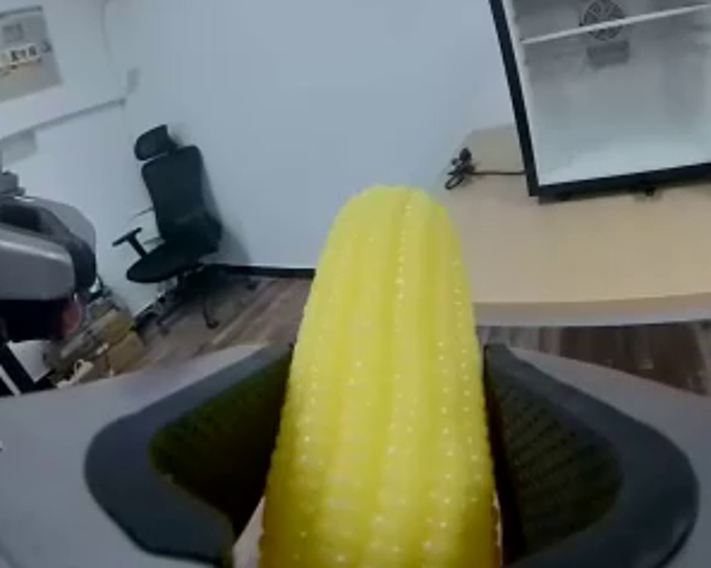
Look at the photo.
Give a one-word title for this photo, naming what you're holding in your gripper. Corn
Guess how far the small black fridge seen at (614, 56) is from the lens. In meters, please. 0.528 m
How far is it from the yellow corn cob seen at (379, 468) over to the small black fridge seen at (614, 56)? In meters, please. 0.836 m
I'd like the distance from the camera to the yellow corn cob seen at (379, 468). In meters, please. 0.091 m
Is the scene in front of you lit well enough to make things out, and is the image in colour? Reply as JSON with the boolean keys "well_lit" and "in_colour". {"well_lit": true, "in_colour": true}
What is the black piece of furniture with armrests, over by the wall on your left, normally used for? Sitting on
